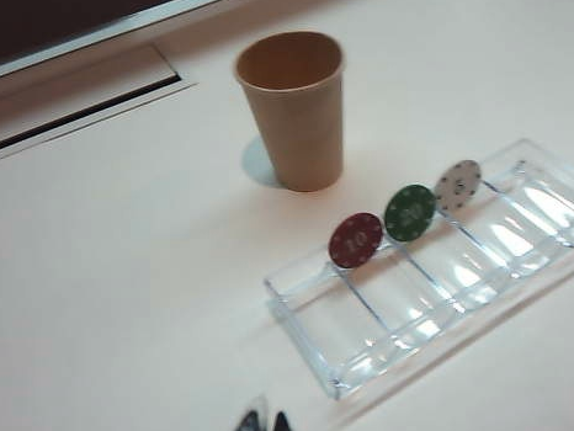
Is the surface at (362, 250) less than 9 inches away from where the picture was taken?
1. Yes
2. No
2
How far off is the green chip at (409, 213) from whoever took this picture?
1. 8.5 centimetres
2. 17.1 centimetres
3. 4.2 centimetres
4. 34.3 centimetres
4
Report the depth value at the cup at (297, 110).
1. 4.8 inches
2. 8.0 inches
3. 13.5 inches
3
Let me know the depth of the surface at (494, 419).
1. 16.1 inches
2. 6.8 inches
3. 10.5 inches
3
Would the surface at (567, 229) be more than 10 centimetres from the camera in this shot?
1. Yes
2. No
1
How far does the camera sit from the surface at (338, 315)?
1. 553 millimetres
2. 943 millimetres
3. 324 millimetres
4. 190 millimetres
3
